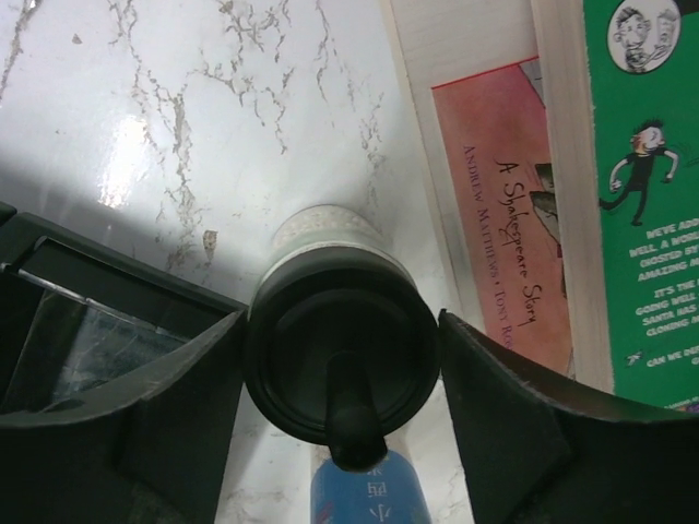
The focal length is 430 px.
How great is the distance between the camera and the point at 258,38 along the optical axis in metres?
0.200

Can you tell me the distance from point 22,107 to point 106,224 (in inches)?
2.51

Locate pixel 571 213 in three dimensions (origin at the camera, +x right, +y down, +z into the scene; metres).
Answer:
(0.081, -0.018, 0.154)

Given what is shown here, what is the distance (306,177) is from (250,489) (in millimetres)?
201

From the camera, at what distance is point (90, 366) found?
0.778ft

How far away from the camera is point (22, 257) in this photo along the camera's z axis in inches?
7.01

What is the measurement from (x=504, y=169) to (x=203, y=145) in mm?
142

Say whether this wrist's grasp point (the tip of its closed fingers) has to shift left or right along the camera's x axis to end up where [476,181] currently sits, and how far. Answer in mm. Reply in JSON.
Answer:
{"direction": "right", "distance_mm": 50}

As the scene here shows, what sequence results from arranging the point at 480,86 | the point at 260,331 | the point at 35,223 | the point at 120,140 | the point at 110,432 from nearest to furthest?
the point at 110,432
the point at 260,331
the point at 480,86
the point at 35,223
the point at 120,140

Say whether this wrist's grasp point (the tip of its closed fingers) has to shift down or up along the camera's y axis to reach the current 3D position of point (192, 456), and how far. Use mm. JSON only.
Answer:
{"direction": "down", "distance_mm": 23}

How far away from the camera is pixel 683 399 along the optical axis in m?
0.165

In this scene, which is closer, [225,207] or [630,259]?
[630,259]

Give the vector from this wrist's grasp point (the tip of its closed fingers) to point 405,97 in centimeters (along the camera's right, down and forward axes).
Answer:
(2.3, -8.1, 0.7)

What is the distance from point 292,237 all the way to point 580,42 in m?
0.127

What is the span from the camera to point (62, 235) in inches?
7.45

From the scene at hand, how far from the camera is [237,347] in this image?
0.430 ft

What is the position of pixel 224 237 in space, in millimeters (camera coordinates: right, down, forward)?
(-65, -13, 225)

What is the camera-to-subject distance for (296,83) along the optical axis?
20.7 cm

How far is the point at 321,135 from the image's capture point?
21.5cm

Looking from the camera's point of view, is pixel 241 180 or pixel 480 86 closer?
pixel 480 86

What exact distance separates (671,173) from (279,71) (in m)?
0.167

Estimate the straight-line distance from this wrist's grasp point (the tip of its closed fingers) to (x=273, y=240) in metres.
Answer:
0.091

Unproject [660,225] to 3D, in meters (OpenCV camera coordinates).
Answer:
(0.106, -0.013, 0.144)

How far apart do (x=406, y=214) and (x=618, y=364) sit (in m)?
0.119

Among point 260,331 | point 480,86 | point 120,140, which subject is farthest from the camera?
point 120,140

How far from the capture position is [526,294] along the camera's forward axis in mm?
171

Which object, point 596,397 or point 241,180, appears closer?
point 596,397
